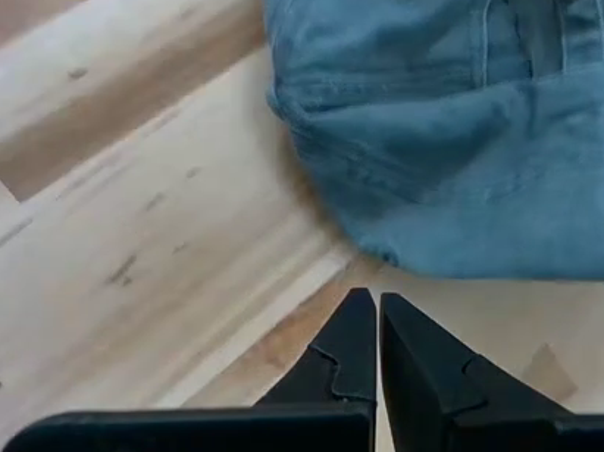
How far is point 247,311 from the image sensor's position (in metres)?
0.18

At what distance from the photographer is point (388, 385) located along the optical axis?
0.287ft

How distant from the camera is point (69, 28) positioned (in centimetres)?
17.2

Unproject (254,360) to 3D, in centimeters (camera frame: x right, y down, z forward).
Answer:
(-1.8, 5.2, 18.4)

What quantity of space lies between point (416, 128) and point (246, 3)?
0.08 meters

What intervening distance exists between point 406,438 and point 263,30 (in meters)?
0.16

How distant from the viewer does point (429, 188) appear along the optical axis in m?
0.19

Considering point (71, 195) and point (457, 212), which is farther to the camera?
point (457, 212)

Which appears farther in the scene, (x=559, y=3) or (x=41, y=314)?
(x=559, y=3)

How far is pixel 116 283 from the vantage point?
17.2 centimetres

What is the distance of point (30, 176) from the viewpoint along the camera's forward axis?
167mm

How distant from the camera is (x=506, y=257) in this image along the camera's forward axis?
0.19 metres

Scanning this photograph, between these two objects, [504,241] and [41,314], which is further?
[504,241]

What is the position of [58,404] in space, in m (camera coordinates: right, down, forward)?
(-0.081, 0.060, 0.166)

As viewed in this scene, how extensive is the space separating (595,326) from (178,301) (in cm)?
20.3

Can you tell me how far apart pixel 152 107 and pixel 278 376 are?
0.11 meters

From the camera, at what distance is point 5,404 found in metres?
0.16

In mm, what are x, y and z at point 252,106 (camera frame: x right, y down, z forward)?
(-19, -46, 187)

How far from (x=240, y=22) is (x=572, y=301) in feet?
0.66

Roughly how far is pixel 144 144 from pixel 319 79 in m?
0.07

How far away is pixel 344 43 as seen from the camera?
0.19 meters
